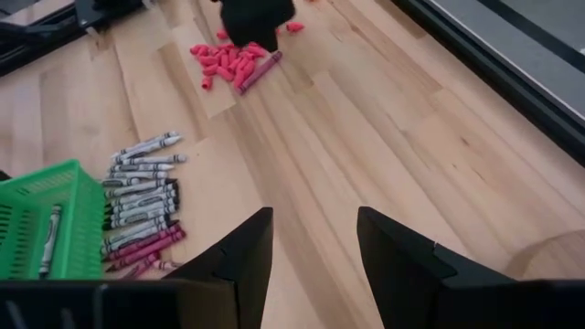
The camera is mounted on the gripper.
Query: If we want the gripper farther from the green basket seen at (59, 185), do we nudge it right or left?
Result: right
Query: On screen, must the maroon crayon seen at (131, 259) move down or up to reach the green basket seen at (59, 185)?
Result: up
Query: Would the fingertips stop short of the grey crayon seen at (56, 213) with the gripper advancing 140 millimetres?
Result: yep
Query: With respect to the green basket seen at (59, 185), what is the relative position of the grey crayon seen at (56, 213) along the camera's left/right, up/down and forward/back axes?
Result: left by 14 millimetres, down by 34 millimetres and forward by 13 millimetres
